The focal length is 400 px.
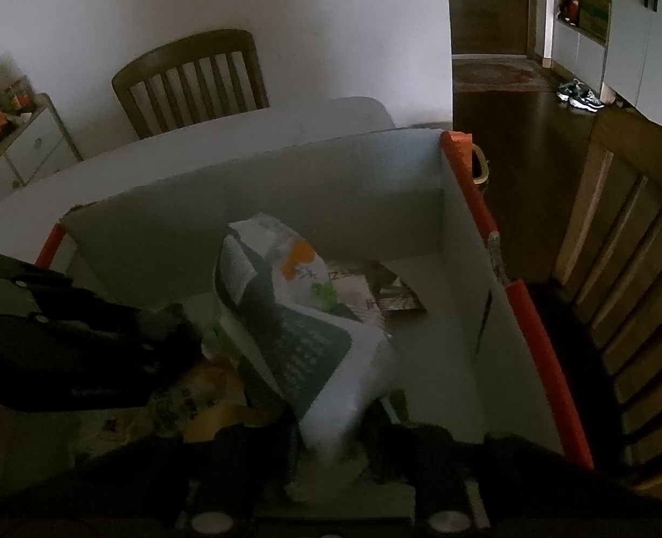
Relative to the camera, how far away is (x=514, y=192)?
146.0 cm

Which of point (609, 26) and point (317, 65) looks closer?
point (317, 65)

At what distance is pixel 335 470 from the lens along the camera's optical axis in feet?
0.368

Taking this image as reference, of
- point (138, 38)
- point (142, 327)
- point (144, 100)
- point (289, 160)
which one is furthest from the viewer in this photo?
point (144, 100)

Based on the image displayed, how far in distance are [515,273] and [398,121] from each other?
617mm

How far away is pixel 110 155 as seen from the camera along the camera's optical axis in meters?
0.545

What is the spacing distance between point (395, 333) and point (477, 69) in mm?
2528

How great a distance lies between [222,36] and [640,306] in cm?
112.7

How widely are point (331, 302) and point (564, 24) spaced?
8.740 feet

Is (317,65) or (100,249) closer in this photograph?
(100,249)

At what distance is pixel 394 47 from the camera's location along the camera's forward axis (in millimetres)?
1052

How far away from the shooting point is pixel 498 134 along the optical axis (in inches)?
69.01

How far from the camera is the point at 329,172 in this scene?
0.246m

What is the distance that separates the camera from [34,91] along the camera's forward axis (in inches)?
38.02

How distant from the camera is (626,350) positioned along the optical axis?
476 mm

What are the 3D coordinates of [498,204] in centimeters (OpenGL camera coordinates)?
(63.2, 25.4, -142.8)

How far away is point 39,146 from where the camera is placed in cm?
97.3

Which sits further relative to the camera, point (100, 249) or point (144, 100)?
point (144, 100)

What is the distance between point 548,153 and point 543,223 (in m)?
0.508

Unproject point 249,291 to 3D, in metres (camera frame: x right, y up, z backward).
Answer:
(-0.026, -0.007, -0.124)

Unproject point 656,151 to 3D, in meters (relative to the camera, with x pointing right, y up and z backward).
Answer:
(0.400, 0.160, -0.363)

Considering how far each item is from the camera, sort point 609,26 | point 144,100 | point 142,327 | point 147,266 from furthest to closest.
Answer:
point 609,26 > point 144,100 > point 147,266 > point 142,327

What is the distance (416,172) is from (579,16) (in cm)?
241.7
